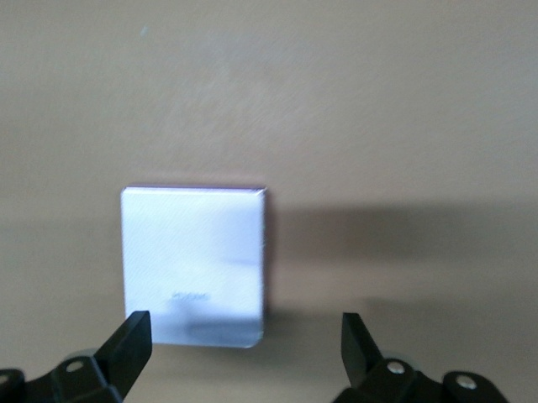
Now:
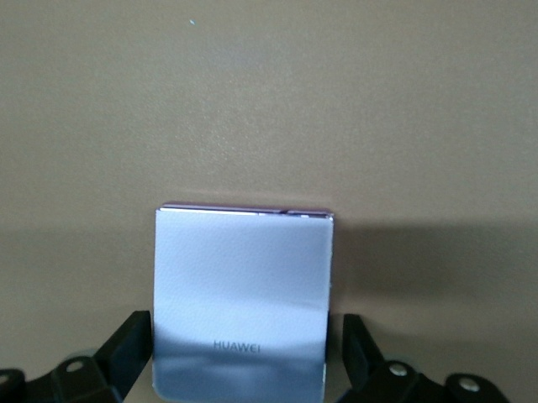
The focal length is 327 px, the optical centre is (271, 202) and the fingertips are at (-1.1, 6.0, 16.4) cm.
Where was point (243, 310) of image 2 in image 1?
[196, 270]
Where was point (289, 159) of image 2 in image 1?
[231, 145]
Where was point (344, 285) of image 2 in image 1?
[279, 252]
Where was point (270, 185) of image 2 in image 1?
[215, 167]
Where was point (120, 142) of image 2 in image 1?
[90, 134]
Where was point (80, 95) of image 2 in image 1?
[53, 94]
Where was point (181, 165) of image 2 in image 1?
[143, 153]
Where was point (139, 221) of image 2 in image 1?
[108, 202]
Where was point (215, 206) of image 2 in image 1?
[169, 186]
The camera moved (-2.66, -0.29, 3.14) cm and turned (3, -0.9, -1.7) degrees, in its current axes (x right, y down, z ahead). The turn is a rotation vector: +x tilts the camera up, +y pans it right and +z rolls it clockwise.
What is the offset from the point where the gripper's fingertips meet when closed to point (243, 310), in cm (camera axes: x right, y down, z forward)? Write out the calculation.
Same point in image 1: (196, 270)
Lens distortion: small
With the camera's turn undone = (196, 270) rotated by (-3, 0.9, 1.7) degrees = (198, 286)
Parallax in x = 198 - 243 = -45 px
Pixels from centre = 198 - 271 = -73 px
Depth = (focal length * move right - pixels from centre * move ahead) / parallax = (327 * (-2.66) - (-73) * 3.14) / (-45) = (-869.82 - (-229.22)) / (-45) = -640.6 / (-45) = 14.2 cm
Right of the camera = (x - centre x) * depth / focal length = (243 - 271) * 14.2 / 327 = -1.2 cm
Down from the camera = (y - centre y) * depth / focal length = (310 - 202) * 14.2 / 327 = 4.7 cm
From the fingertips = (right, down, depth) - fingertips = (-1.2, 4.7, 14.2) - (-1.1, 6.0, 16.4) = (-0.1, -1.3, -2.2) cm
Between the fingers? maybe
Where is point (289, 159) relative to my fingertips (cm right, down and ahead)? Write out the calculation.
Same point in image 1: (231, 145)
Lens distortion: small
With the camera's turn undone = (231, 145) rotated by (-3, 0.9, 1.7) degrees = (238, 162)
Parallax in x = 238 - 289 = -51 px
Pixels from centre = 238 - 271 = -33 px
Depth = (focal length * move right - pixels from centre * move ahead) / parallax = (327 * (-2.66) - (-33) * 3.14) / (-51) = (-869.82 - (-103.62)) / (-51) = -766.2 / (-51) = 15.0 cm
Right of the camera = (x - centre x) * depth / focal length = (289 - 271) * 15.0 / 327 = 0.8 cm
Down from the camera = (y - centre y) * depth / focal length = (159 - 202) * 15.0 / 327 = -2.0 cm
From the fingertips = (right, down, depth) - fingertips = (0.8, -2.0, 15.0) - (-1.1, 6.0, 16.4) = (1.9, -8.0, -1.4) cm
Between the fingers? no
